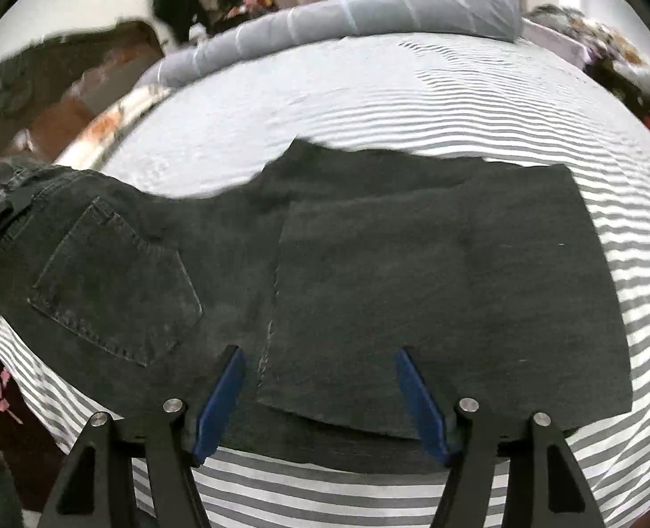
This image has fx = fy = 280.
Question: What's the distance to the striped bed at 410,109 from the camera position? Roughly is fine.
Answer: about 29 cm

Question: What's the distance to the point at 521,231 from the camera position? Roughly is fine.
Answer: about 16 cm

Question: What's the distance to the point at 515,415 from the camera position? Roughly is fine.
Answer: about 11 cm

